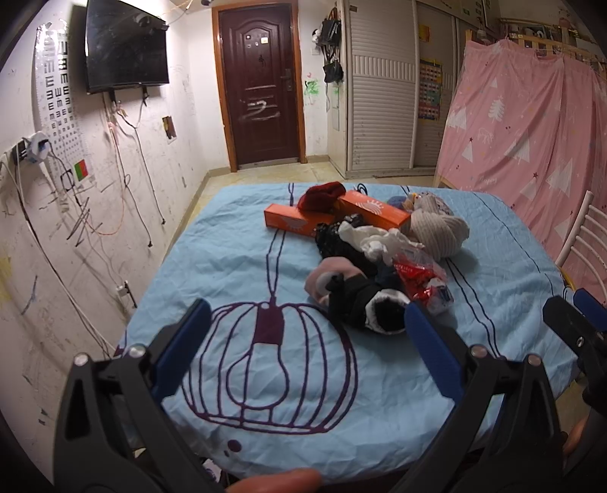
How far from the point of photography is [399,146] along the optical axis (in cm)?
212.4

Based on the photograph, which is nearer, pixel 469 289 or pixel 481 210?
pixel 469 289

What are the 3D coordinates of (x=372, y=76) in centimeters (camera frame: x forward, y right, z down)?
(165.8, 58.8, -145.8)

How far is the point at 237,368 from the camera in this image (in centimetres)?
15.2

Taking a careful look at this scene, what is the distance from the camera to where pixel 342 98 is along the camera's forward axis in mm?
1822

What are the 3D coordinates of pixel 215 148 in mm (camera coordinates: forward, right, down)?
(2387, -1047, -1047)

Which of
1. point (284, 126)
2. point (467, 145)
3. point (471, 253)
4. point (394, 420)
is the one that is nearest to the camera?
point (394, 420)

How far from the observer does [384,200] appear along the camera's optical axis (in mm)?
358

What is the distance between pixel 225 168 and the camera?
2.57 m

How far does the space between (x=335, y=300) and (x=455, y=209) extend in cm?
29.2

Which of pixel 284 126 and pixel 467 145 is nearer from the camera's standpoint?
pixel 467 145

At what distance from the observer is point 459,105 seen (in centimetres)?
131.7

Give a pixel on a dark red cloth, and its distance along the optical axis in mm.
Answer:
[323,195], 274 mm

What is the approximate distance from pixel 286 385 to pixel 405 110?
242.5 centimetres

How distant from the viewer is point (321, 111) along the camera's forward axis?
7.724 ft

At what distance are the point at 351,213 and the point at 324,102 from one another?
2.52 m

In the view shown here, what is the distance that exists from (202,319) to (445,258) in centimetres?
25.9

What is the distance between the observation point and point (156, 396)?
0.05 metres
